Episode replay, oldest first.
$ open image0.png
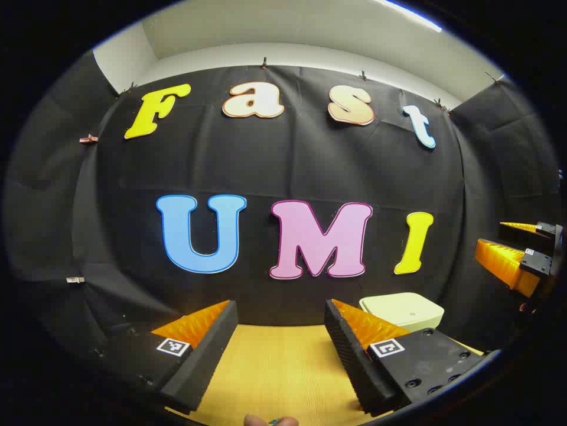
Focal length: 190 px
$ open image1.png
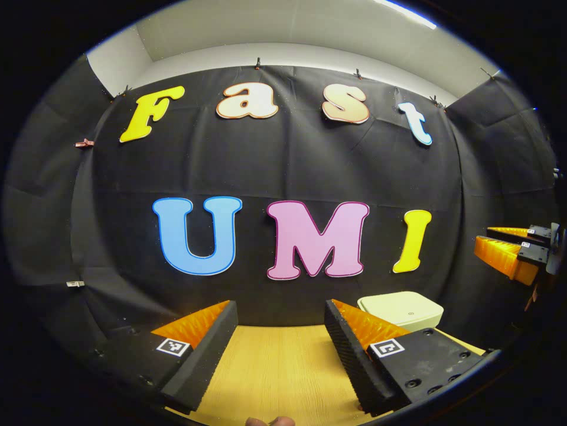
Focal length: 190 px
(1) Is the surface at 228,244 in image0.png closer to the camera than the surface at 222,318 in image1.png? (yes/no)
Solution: No.
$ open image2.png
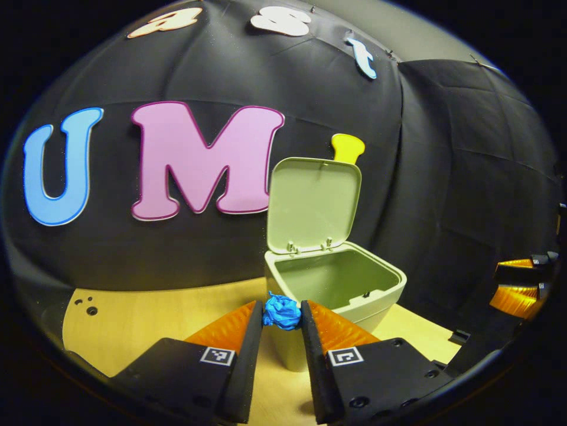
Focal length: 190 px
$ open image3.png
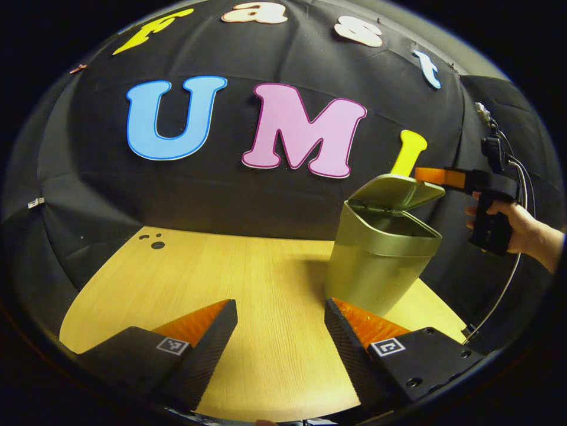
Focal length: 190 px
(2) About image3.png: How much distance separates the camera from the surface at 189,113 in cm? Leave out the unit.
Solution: 40.5
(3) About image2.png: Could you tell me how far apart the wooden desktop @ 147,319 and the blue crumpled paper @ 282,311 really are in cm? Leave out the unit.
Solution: 53.3
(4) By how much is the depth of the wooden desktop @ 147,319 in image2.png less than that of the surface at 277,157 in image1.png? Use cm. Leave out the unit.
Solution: 24.7
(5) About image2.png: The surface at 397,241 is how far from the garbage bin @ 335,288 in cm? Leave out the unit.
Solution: 67.4
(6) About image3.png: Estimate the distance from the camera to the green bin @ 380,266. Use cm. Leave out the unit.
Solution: 30.9
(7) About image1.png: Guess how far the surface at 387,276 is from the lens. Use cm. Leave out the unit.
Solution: 61.9
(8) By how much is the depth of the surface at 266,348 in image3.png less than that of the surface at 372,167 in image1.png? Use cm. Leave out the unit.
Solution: 33.7
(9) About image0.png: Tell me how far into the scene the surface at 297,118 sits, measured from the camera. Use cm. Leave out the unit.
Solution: 61.9
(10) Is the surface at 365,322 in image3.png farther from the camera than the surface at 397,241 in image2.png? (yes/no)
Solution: No.
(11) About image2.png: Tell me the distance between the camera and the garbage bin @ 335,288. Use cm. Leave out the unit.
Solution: 42.3
